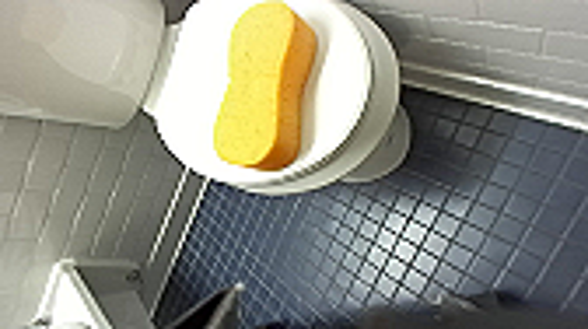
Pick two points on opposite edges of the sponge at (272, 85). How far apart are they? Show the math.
Physical size ≈ 10.5 cm
Endpoints: (229, 78), (302, 90)
Size in the image = √((302 - 229)² + (90 - 78)²) = 74 px
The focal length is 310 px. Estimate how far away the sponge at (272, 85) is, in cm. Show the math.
Depth = focal length · physical size / size in the image = 310 · 10.5 / 74 = 44.0 cm
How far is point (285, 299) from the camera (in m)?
0.95
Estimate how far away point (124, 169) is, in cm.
98.9
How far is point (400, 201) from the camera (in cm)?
78.4
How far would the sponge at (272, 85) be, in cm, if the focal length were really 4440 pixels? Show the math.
Depth = focal length · physical size / size in the image = 4440 · 10.5 / 74 = 630.0 cm
